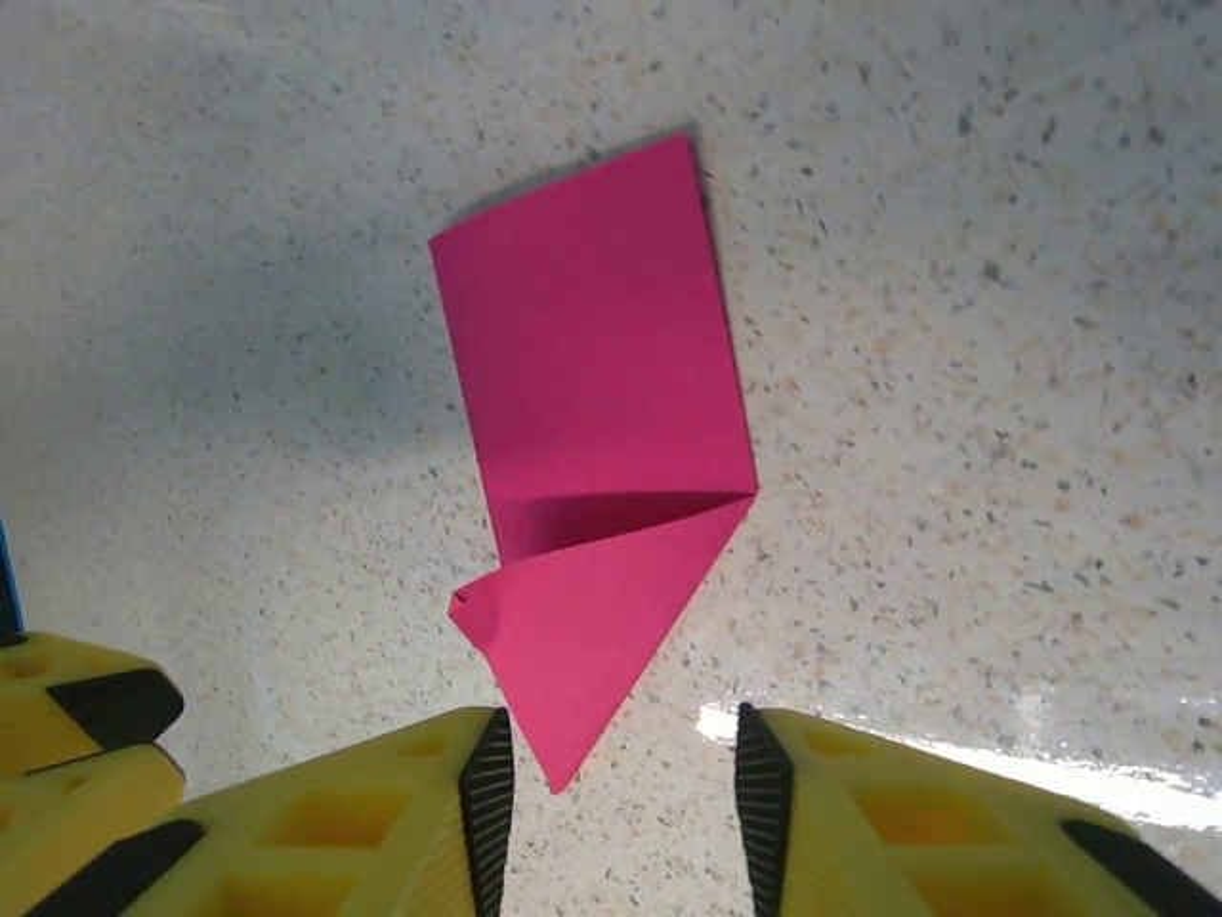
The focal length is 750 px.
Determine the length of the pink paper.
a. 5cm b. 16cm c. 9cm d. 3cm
b
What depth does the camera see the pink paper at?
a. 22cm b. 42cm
a
